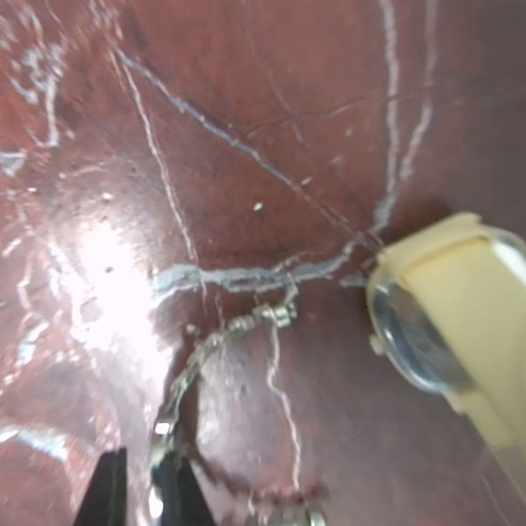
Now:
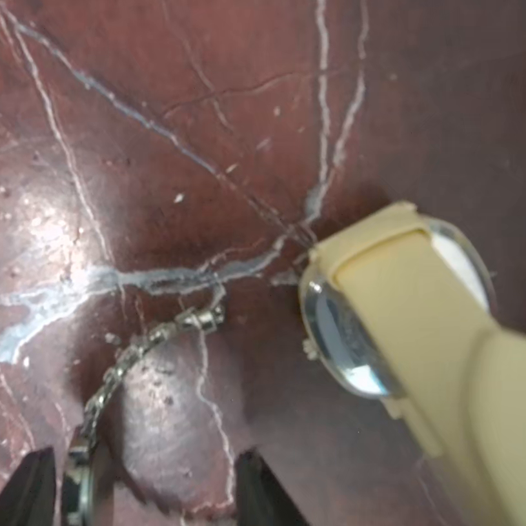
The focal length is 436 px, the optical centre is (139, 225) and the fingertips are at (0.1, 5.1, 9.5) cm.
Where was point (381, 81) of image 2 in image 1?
[446, 106]
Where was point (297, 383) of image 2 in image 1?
[363, 378]
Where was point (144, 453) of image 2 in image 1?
[217, 436]
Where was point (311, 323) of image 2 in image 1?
[378, 321]
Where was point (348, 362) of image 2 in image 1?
[413, 357]
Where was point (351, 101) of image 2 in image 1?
[417, 123]
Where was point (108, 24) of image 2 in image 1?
[202, 58]
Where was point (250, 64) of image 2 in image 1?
[326, 92]
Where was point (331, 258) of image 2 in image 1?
[398, 261]
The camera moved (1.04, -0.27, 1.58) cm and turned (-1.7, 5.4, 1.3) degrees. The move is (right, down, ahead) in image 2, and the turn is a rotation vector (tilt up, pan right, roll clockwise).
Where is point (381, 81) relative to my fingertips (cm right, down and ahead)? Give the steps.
In image 1: (446, 106)
Lens distortion: small, but non-square pixels can throw off triangulation
Depth by eye ~ 8.2 cm
Right of the camera ~ 4.6 cm
Down from the camera ~ -2.5 cm
Offset = (right, down, depth) - fingertips = (4.6, -2.5, 8.2) - (0.1, 5.1, 9.5) = (4.5, -7.6, -1.3) cm
Between the fingers? no
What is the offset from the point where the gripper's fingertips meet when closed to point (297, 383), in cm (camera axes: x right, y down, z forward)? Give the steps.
In image 1: (363, 378)
Lens distortion: small
With the camera's turn undone = (363, 378) rotated by (1.7, -5.4, -1.3) degrees = (315, 353)
Disparity in y = 353 - 383 = -30 px
Pixels from centre = 353 - 225 = 128 px
Depth = (focal length * move down - pixels from centre * move ahead) / disparity = (436 * (-0.27) - 128 * 1.58) / (-30) = (-117.72 - 202.24) / (-30) = -319.96 / (-30) = 10.7 cm
Right of the camera ~ 3.9 cm
Down from the camera ~ 3.6 cm
Offset = (right, down, depth) - fingertips = (3.9, 3.6, 10.7) - (0.1, 5.1, 9.5) = (3.8, -1.5, 1.2) cm
Between the fingers? no
